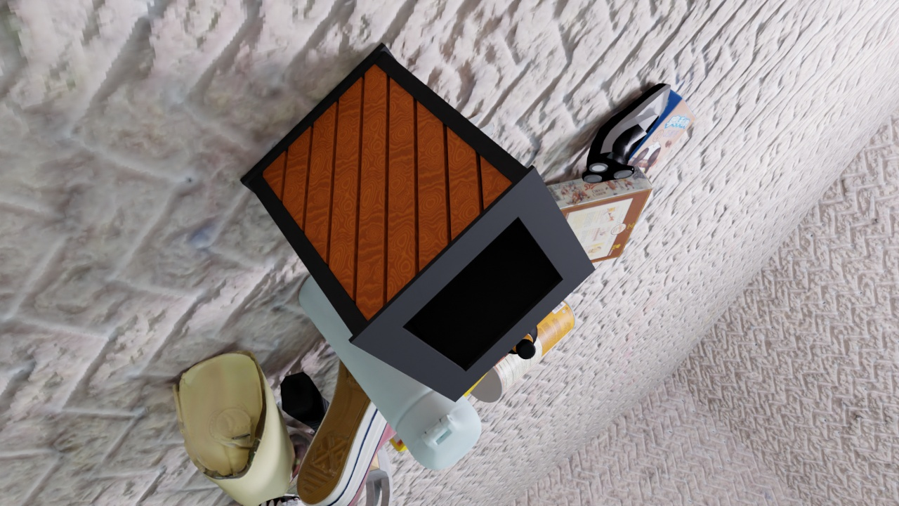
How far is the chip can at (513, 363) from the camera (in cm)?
98.4
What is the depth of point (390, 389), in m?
0.542
